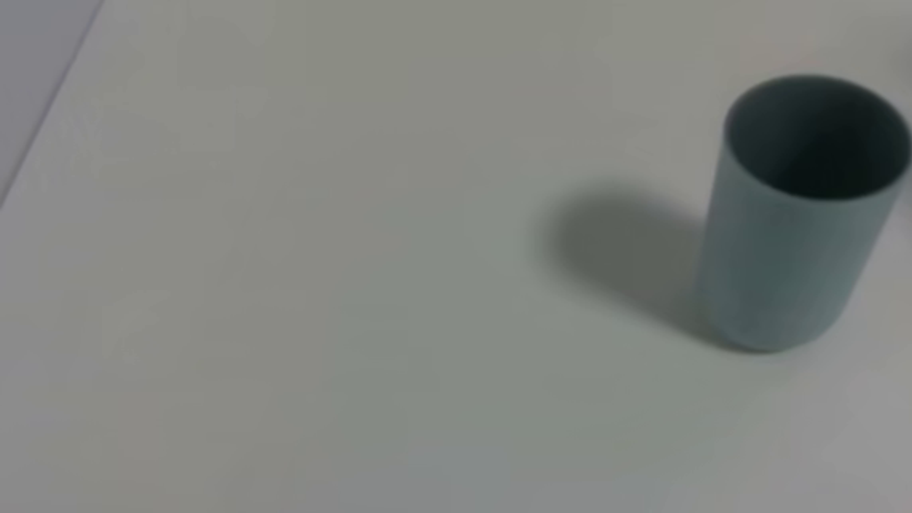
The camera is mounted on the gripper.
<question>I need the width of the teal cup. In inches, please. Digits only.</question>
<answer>2.5</answer>
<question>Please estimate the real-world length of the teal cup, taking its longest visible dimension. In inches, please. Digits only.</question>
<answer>4.5</answer>
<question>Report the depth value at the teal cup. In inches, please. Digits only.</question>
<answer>13.5</answer>
